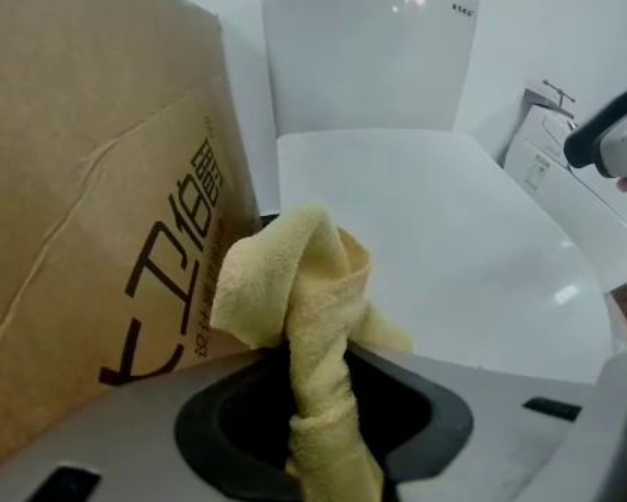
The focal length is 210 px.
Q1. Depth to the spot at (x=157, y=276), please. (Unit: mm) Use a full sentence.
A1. The spot at (x=157, y=276) is at a depth of 146 millimetres.

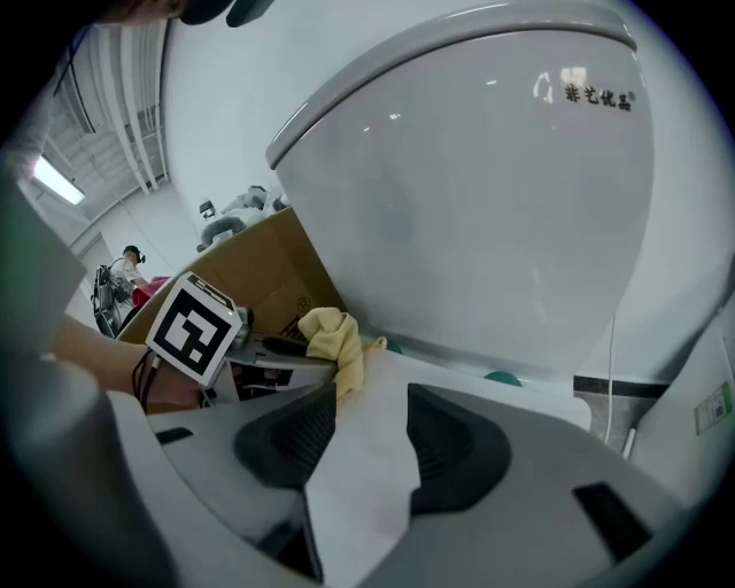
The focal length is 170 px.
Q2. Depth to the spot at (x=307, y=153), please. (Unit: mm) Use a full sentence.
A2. The spot at (x=307, y=153) is at a depth of 140 millimetres.

